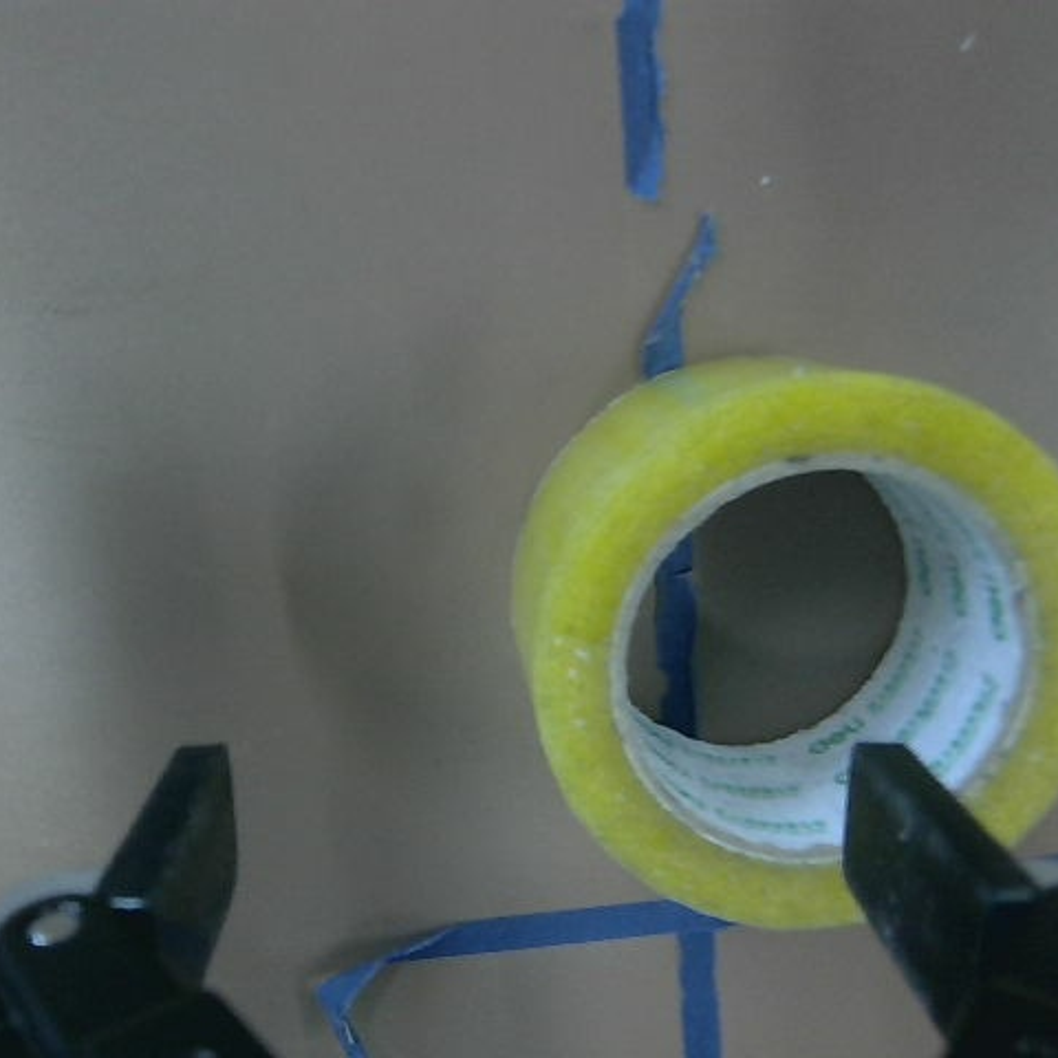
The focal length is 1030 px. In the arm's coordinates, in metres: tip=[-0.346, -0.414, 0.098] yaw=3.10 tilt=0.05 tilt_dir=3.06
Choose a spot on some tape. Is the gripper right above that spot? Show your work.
Tape: pixel (990, 673)
Going straight down, the gripper lands at: (505, 630)
Error right in the image ≈ 0.097 m
Error up in the image ≈ -0.004 m
Image right, in the arm's axes = (cos(yaw), sin(yaw)) = (cos(3.10), sin(3.10)) = (-0.999, 0.042)
Image up, in the arm's axes = (-sin(yaw), cos(yaw)) = (-0.042, -0.999)
Move = error right × image right + error up × image up = 0.097 × (-0.999, 0.042) + (-0.004) × (-0.042, -0.999) = (-0.097, 0.008) m
New position = tip + move = (-0.346, -0.414) + (-0.097, 0.008) = (-0.443, -0.406) m
Length of the move = √((-0.097)² + 0.008²) = 0.097 m
Lined up (within 0.02 m)? 0.097 ≥ 0.02, so no
